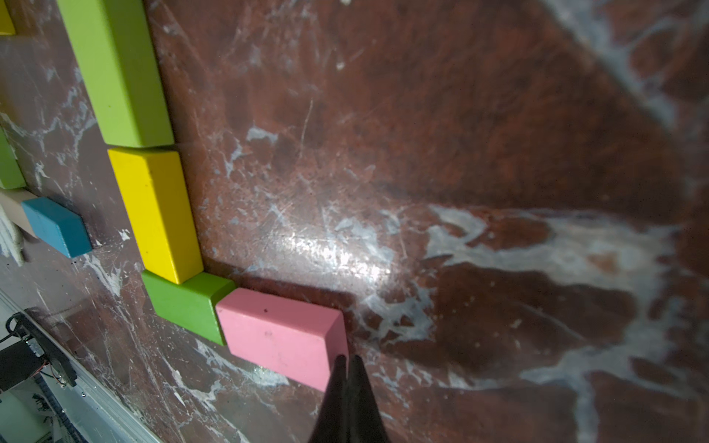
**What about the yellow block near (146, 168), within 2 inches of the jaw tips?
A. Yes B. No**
B.

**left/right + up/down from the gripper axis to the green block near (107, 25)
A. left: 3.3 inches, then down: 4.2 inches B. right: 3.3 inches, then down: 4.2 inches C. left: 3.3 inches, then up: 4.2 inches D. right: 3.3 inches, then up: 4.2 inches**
C.

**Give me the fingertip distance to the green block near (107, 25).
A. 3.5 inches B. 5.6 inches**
B.

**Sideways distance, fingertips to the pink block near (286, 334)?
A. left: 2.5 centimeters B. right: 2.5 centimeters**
A.

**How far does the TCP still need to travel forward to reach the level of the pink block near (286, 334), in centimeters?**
0.8 centimeters

